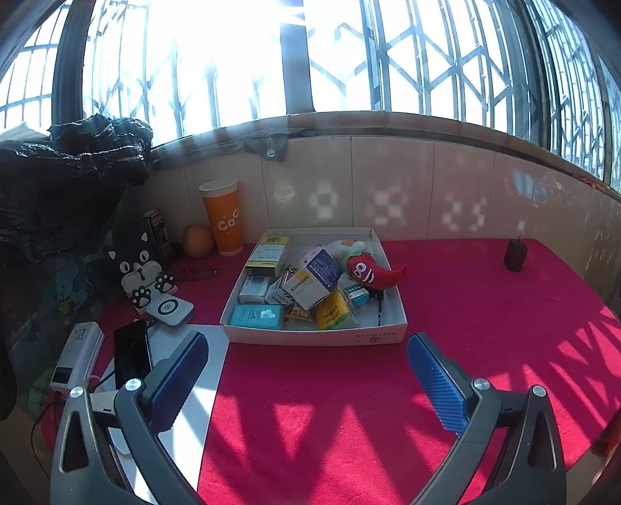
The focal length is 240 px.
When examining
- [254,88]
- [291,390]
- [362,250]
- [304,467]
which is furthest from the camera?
[254,88]

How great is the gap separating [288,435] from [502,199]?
72.9cm

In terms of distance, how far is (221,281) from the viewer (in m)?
0.460

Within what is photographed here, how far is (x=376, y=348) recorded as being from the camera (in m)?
0.306

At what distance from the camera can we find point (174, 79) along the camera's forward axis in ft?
1.683

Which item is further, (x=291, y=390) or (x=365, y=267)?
(x=365, y=267)

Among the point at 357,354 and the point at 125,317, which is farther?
the point at 125,317

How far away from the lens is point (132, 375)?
0.825ft

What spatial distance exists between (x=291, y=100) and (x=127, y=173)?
1.441ft

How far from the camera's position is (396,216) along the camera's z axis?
542 mm

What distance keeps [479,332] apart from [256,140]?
0.562m

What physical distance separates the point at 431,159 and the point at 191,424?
659mm

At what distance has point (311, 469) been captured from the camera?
0.571ft

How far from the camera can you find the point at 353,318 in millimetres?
299

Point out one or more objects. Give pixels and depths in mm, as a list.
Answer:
- black-and-white cat-shaped stand (142, 277): 417 mm
- shallow white cardboard tray (314, 337): 299 mm

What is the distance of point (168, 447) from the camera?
0.181 meters

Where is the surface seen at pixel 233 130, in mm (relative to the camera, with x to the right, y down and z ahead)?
(-171, -307, 471)

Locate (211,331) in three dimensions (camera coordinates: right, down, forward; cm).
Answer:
(-15.2, 10.7, 34.7)
